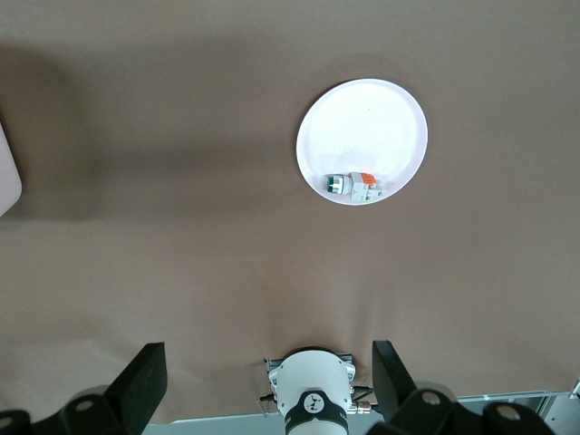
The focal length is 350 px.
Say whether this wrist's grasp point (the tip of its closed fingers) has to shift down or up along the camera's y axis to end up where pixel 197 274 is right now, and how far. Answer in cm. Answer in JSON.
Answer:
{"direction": "down", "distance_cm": 3.9}

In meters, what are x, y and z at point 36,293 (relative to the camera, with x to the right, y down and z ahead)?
(-0.468, 0.136, 0.636)

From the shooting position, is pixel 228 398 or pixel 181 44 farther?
pixel 228 398

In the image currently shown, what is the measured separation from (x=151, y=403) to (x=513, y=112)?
560 mm

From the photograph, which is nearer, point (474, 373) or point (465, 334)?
point (465, 334)

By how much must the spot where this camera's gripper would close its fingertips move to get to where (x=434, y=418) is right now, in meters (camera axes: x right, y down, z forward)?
(0.050, -0.006, -0.069)

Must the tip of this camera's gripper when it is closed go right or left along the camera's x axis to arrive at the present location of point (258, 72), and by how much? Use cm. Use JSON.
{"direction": "left", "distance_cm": 3.2}

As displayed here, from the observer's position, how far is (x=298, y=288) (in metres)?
0.650

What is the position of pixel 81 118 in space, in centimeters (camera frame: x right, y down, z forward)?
(-29.0, -13.8, 47.8)

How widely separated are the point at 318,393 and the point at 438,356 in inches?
11.54

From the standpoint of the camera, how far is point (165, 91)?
1.519 ft

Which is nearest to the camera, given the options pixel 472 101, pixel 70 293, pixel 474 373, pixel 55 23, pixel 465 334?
pixel 55 23

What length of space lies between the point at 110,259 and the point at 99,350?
25.0 centimetres

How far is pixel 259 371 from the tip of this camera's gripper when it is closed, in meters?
0.672

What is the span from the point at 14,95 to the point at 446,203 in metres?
0.641

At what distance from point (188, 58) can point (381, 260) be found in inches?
17.32

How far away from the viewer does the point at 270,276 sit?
63.2cm

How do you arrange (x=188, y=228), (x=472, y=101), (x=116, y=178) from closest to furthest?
(x=472, y=101) < (x=116, y=178) < (x=188, y=228)

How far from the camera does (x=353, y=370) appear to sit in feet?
2.474

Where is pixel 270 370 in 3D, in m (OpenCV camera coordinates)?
(-0.047, 0.330, 0.761)

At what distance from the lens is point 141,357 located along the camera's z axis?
0.133 meters

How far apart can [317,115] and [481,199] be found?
1.003ft

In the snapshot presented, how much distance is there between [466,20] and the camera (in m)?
0.431

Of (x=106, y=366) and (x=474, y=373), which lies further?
(x=474, y=373)

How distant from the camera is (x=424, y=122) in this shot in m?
0.483

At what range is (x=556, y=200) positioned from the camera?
0.570m

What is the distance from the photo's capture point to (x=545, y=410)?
0.892 metres
